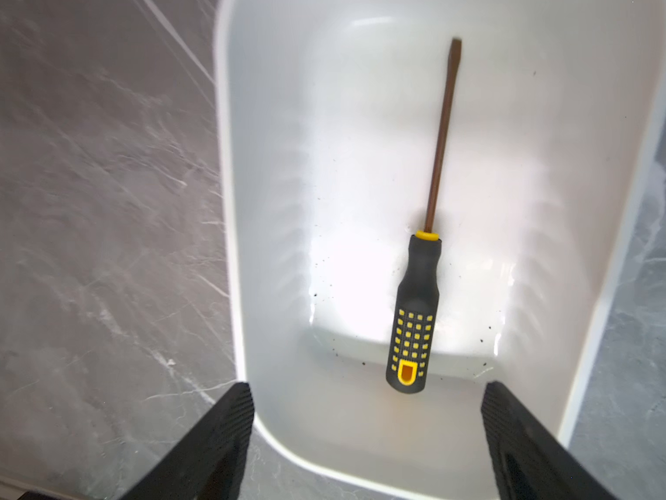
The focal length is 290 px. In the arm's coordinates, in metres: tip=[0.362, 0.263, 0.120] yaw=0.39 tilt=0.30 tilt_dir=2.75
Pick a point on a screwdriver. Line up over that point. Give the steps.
Screwdriver: pixel (415, 306)
Spot straight below the gripper: (402, 280)
Gap right in the image: about 0.008 m
Gap up in the image: about -0.011 m
Image right, in the arm's axes = (cos(yaw), sin(yaw)) = (cos(0.39), sin(0.39)) = (0.925, 0.380)
Image up, in the arm's axes = (-sin(yaw), cos(yaw)) = (-0.380, 0.925)
Move = gap right * image right + gap up * image up = 0.008 * (0.925, 0.380) + (-0.011) * (-0.380, 0.925) = (0.012, -0.007) m
New position = tip + move = (0.362, 0.263) + (0.012, -0.007) = (0.374, 0.256) m
Distance to move = sqrt(0.012^2 + (-0.007)^2) = 0.014 m
Lined up to begin with (within 0.02 m)? 0.014 < 0.02, so yes
